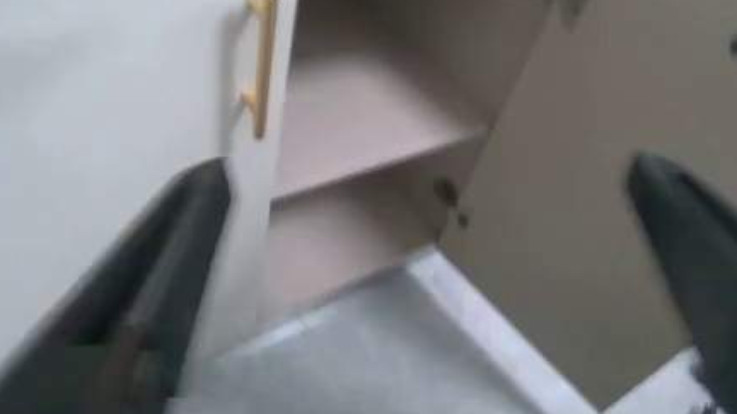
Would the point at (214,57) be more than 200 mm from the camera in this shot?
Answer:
Yes
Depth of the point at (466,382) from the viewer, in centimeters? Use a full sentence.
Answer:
Relative to the camera, the point at (466,382) sits at a depth of 100.3 cm.
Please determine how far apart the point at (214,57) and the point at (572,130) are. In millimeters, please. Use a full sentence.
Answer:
The vector from the point at (214,57) to the point at (572,130) has a length of 503 mm.
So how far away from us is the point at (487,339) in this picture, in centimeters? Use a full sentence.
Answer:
The distance from the camera to the point at (487,339) is 107.2 cm.
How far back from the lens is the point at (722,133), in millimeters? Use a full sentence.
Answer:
From the viewpoint of this photo, the point at (722,133) is 604 mm away.
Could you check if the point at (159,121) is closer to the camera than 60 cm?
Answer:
Yes
